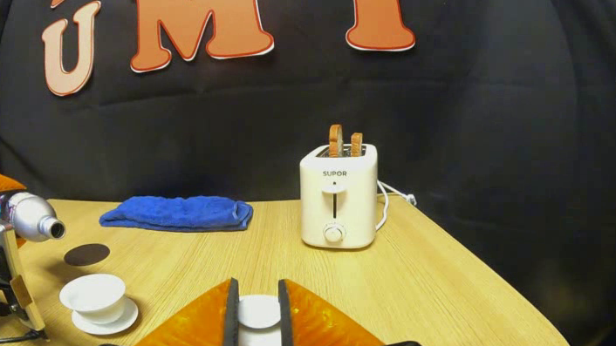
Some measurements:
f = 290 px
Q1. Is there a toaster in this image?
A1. yep

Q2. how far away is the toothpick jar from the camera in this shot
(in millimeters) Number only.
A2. not in this picture

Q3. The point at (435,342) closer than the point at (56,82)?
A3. yep

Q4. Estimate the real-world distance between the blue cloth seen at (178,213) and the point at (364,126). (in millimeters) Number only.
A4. 463

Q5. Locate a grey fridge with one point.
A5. not found

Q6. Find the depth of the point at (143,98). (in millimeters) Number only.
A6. 581

